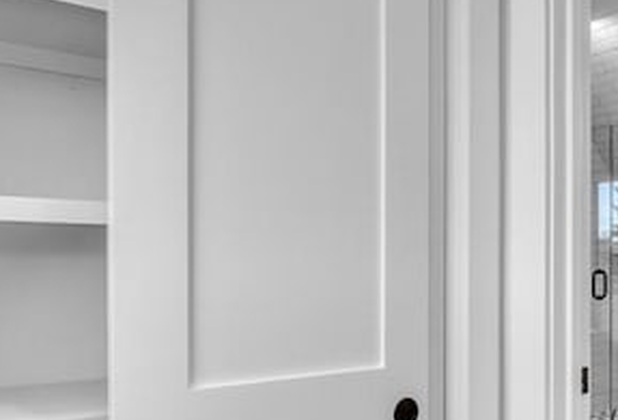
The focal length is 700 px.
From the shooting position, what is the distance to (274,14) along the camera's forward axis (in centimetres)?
130

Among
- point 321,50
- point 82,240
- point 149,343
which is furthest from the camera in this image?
point 82,240

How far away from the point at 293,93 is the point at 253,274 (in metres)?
0.34

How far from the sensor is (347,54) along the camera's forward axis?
1.37m

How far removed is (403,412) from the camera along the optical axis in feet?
4.39

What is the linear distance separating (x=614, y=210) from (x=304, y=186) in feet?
11.1

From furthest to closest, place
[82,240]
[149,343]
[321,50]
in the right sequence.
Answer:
[82,240]
[321,50]
[149,343]

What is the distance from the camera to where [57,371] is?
1.55m

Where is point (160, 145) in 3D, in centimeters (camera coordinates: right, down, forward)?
(-23, -10, 115)

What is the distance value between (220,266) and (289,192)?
19 centimetres

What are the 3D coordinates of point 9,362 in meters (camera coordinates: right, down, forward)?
(-0.62, 0.32, 1.51)

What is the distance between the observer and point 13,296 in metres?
1.53

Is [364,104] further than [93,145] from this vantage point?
No

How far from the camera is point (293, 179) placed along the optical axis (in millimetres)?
1284

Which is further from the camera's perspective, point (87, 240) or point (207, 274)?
point (87, 240)

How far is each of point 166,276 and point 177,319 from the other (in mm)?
71

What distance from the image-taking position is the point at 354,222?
1337 millimetres

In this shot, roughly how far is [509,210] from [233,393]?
0.71m

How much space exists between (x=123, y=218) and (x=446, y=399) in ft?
2.51

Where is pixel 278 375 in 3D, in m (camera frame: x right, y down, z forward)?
(-0.05, 0.30, 1.23)

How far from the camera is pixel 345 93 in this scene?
136cm

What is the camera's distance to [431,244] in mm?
1453

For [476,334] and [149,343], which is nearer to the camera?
[149,343]
